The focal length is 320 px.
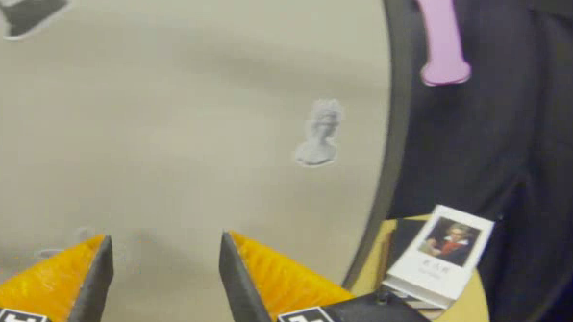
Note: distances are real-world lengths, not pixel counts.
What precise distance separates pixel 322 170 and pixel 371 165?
41 millimetres

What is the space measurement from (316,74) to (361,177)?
0.297 feet

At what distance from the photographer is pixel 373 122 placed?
0.195m

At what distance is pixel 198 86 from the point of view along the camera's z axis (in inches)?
5.41

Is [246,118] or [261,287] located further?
[246,118]

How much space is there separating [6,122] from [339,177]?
0.658ft

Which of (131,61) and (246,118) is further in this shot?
(246,118)

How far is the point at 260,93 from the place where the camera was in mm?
153

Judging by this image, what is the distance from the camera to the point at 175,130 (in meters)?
0.143

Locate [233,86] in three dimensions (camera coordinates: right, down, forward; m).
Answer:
(-0.025, -0.041, 0.145)

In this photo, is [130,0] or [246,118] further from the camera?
[246,118]

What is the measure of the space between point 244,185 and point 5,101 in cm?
14.0

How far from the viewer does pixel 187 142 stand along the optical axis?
0.489 feet

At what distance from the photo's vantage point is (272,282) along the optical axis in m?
0.113

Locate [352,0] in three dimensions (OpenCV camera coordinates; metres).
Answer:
(0.046, -0.096, 0.151)

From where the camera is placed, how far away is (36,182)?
0.403ft

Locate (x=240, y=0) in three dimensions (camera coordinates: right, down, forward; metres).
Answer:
(-0.016, -0.084, 0.126)

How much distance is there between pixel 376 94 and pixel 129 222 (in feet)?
0.563

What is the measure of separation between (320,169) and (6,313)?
17.7cm

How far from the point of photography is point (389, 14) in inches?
6.44

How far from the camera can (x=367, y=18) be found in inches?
6.31
